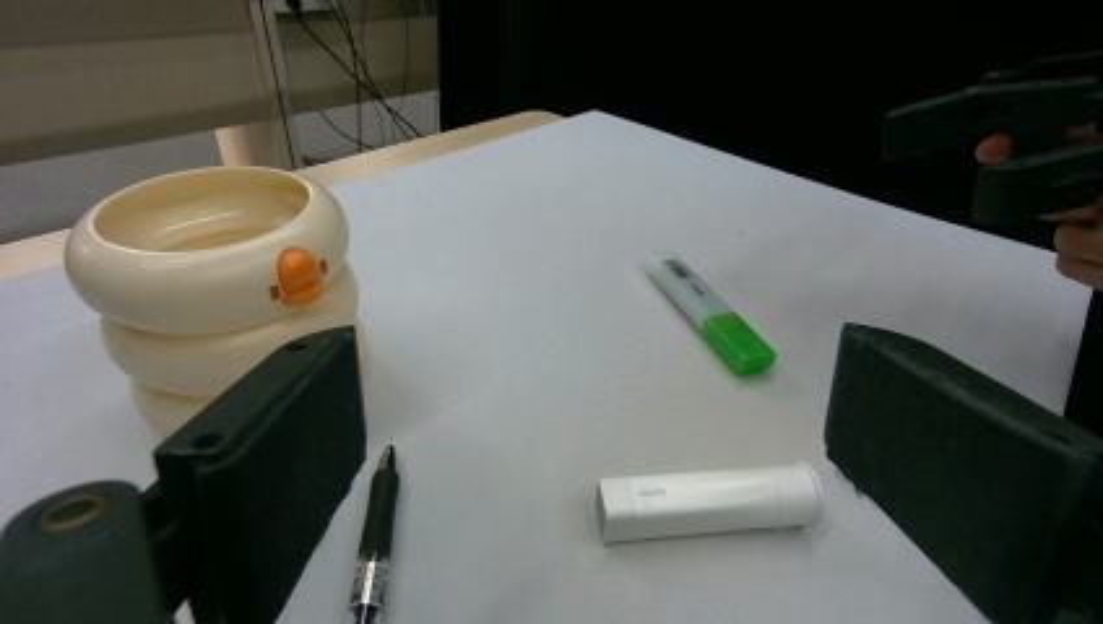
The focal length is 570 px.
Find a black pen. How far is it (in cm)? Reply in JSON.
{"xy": [375, 539], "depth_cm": 20.9}
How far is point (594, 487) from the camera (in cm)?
24.5
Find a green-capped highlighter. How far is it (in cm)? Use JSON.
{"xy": [711, 313], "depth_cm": 32.9}
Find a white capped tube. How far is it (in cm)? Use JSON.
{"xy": [708, 503], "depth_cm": 22.2}
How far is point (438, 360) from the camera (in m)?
0.306
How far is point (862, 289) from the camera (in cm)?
39.2
